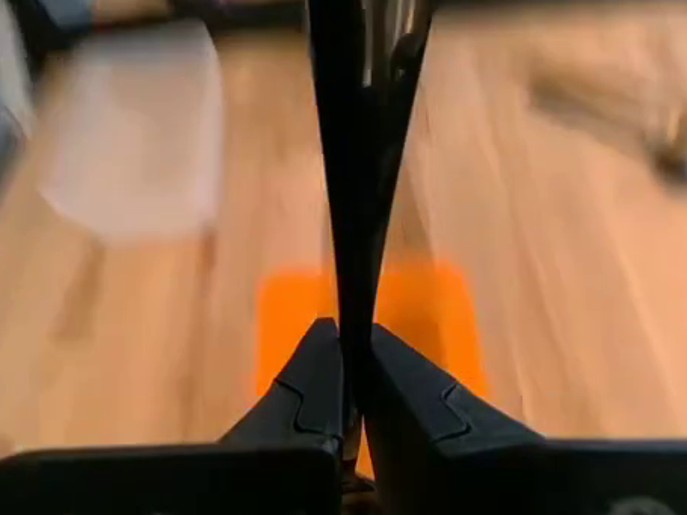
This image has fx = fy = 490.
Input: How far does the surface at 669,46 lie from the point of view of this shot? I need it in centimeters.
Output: 47.7 centimeters
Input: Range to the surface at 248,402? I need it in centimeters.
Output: 33.4 centimeters
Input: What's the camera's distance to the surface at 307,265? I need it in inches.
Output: 15.2 inches
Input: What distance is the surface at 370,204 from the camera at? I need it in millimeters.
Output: 72 millimeters
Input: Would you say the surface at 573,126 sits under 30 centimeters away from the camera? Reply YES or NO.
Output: NO
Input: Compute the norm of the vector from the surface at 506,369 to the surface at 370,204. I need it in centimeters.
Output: 29.3 centimeters
